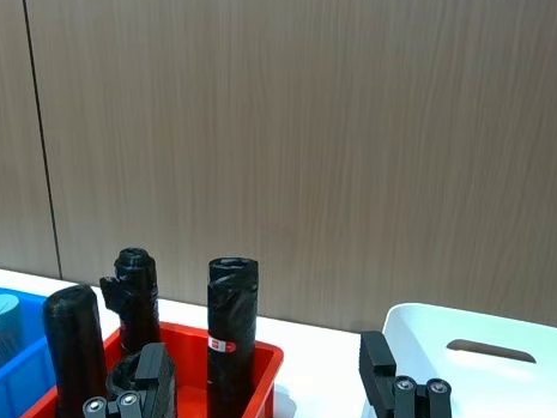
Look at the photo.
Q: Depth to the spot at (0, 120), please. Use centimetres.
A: The depth is 66.6 centimetres.
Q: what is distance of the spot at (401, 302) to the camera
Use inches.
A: Roughly 23.5 inches from the viewpoint.
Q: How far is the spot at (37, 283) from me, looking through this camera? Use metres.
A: That's 0.718 metres.
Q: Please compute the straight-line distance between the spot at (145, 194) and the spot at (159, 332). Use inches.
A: 8.8 inches
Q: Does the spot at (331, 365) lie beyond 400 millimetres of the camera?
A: yes
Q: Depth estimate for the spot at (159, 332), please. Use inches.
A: I'd estimate 19.3 inches.
